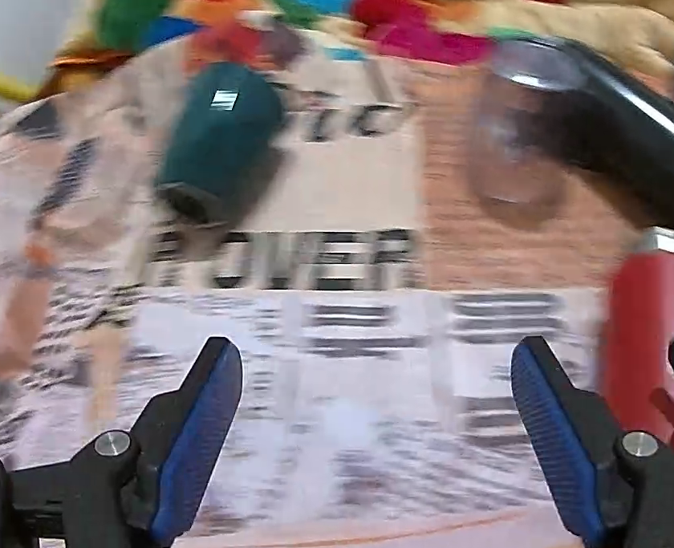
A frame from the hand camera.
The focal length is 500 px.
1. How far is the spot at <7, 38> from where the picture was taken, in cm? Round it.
113 cm.
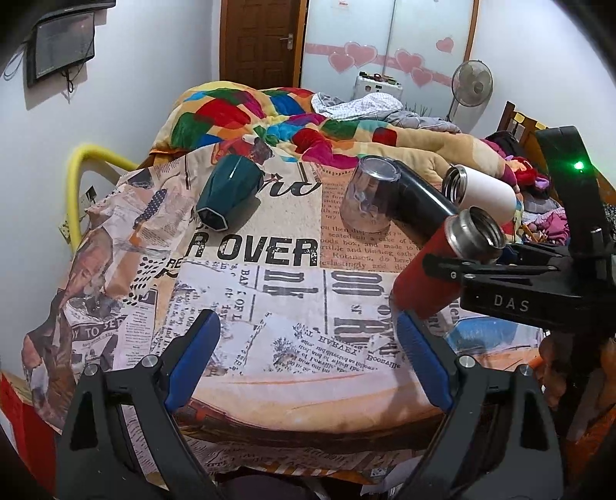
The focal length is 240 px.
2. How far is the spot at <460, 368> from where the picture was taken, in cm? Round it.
6 cm.
